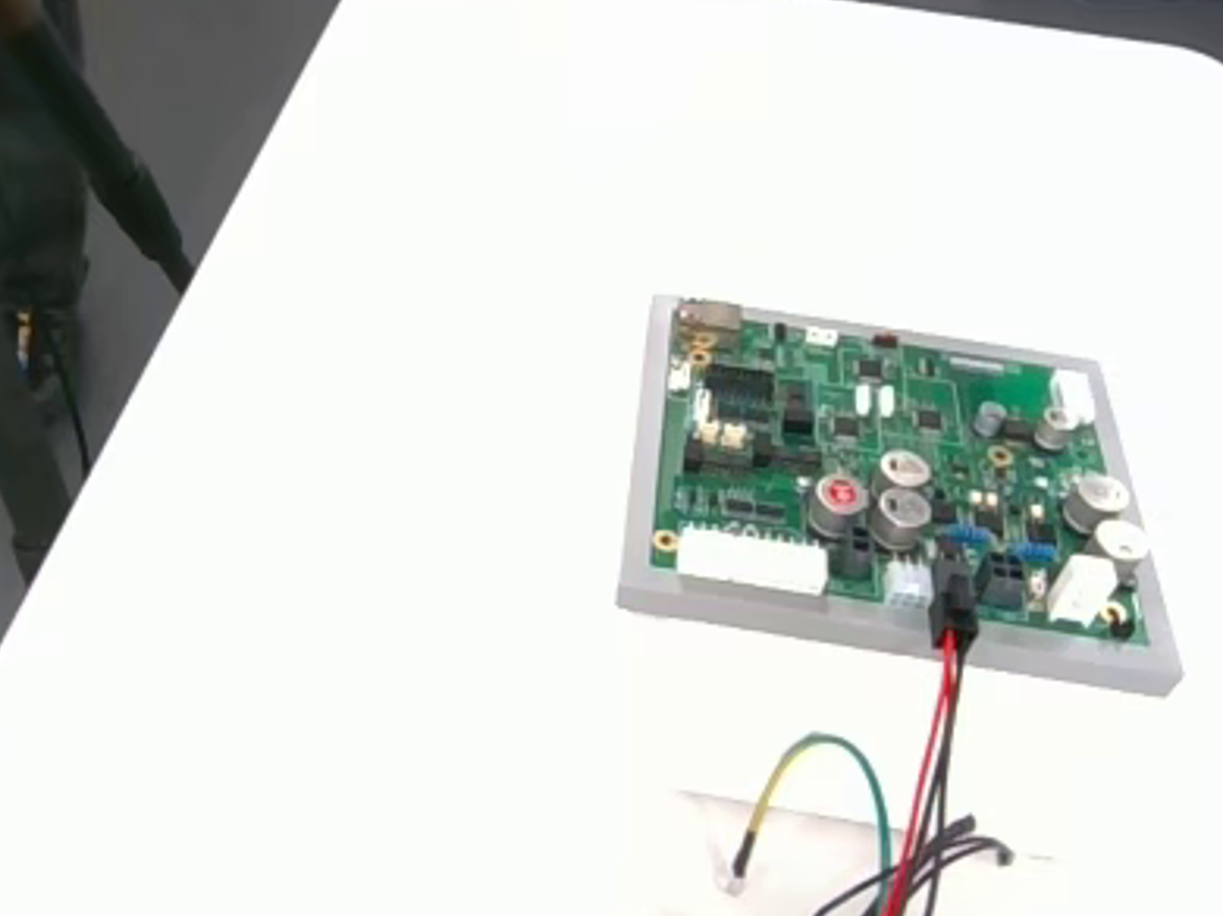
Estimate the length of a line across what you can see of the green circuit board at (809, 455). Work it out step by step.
Real span ≈ 15.9 cm
Opposite edges: (663, 431), (1077, 501)
Span in the image = √((1077 − 663)² + (501 − 431)²) = 420 px
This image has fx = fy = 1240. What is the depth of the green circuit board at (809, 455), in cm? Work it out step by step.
Distance from the camera = focal length × real span ÷ span in the image = 1240 × 15.9 ÷ 420 = 46.9 cm
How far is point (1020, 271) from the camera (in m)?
0.78
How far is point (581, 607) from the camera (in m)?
0.60
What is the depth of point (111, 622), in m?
0.59
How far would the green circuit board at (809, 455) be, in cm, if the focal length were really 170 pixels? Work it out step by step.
Distance from the camera = focal length × real span ÷ span in the image = 170 × 15.9 ÷ 420 = 6.4 cm
